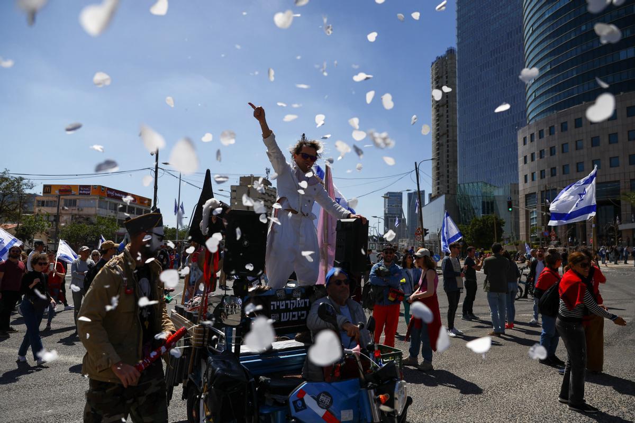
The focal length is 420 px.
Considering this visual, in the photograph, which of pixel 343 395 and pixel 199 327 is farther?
pixel 199 327

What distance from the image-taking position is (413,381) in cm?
588

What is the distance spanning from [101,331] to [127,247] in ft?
2.00

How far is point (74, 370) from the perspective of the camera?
20.7ft

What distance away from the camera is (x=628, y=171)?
58.7 m

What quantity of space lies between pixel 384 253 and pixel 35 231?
5626 cm

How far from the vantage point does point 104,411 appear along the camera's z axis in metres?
2.76

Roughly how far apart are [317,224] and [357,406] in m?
3.22

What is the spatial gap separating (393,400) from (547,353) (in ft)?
16.8

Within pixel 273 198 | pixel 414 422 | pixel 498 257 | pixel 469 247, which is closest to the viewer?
pixel 414 422

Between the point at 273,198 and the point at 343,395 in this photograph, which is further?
the point at 273,198

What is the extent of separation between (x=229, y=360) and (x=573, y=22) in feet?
268

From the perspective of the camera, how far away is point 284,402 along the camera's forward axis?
9.84 ft

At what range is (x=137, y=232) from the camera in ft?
9.92

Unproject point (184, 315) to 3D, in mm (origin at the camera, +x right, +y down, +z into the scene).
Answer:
(-1451, 1134, 4570)

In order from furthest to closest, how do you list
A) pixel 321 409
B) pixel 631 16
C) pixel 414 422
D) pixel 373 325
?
1. pixel 631 16
2. pixel 414 422
3. pixel 373 325
4. pixel 321 409

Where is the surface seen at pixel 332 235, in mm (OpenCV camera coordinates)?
(196, 306, 5453)

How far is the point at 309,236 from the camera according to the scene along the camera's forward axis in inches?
170

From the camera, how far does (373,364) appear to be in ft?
10.6

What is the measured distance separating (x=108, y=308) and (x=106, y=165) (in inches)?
43.8

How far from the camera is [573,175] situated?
6425cm

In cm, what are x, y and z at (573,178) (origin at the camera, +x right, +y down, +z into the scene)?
(3911, -498, 6406)
